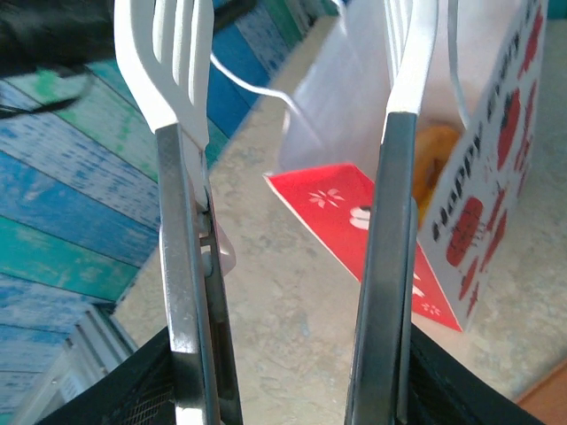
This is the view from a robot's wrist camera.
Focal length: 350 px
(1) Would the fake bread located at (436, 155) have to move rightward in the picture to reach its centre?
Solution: no
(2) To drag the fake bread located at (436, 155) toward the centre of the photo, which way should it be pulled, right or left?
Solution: left
